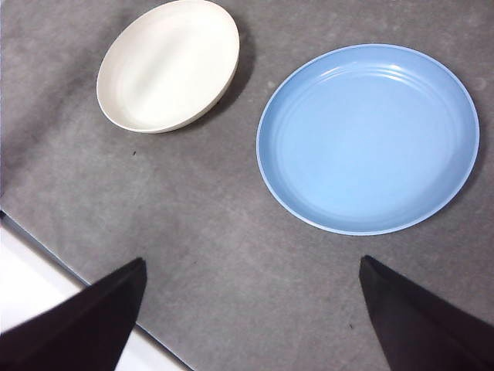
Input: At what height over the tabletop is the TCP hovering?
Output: 21.0 centimetres
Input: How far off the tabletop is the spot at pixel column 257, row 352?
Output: 0.0 centimetres
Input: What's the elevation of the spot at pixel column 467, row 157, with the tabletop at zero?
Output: 1.9 centimetres
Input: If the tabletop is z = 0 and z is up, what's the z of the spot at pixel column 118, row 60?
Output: 1.9 centimetres
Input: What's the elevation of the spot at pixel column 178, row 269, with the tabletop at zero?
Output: 0.0 centimetres
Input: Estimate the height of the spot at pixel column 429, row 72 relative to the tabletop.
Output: 1.8 centimetres
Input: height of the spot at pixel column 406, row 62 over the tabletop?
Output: 1.7 centimetres
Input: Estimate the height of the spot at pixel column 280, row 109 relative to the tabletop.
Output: 1.8 centimetres
